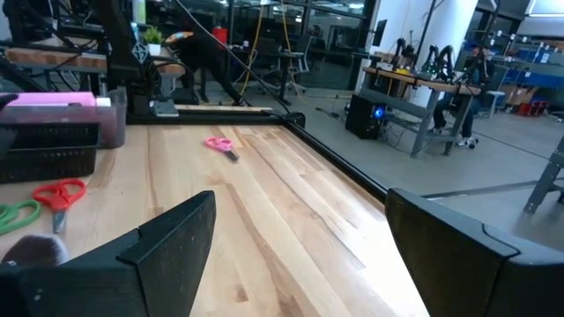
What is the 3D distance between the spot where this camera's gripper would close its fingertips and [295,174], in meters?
0.426

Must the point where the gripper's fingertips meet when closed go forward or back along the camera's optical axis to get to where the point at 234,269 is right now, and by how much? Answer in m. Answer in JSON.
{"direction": "forward", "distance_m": 0.196}

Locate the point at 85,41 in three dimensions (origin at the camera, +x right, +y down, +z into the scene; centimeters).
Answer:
(-111.8, -65.5, 161.2)

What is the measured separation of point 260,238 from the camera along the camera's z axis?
357 millimetres

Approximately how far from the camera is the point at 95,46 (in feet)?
5.017

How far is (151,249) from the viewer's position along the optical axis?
0.205 ft

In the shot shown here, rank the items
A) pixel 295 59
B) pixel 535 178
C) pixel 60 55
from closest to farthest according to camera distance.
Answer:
pixel 60 55 → pixel 535 178 → pixel 295 59

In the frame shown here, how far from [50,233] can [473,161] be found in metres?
3.792

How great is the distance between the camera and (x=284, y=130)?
76.8 centimetres

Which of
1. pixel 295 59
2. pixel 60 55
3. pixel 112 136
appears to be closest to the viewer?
pixel 112 136

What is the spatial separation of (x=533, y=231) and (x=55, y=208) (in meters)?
2.766

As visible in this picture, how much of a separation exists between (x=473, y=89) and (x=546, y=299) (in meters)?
3.640

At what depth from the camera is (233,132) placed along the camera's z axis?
0.696 meters

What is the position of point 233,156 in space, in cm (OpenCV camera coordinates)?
(-9.3, 0.0, 56.2)

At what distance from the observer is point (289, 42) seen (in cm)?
425.6

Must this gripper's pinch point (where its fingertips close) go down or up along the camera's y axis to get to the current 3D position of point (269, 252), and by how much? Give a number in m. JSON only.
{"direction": "down", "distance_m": 0.094}

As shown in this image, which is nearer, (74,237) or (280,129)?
(74,237)

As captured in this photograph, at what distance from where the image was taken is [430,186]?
2472 millimetres

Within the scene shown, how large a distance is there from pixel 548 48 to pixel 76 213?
6.096 metres

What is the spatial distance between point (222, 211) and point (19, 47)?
1.612 meters

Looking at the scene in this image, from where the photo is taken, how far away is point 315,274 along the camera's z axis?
31.4cm

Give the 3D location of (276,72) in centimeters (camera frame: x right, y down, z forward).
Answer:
(-6.8, -130.7, 445.1)

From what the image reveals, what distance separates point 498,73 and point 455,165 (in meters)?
1.376

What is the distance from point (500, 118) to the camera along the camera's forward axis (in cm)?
517.4

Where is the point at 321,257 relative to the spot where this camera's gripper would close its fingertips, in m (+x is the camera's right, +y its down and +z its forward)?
(0.038, 0.102, 0.231)

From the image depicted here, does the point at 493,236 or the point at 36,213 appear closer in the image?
the point at 493,236

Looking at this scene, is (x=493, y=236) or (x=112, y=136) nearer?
(x=493, y=236)
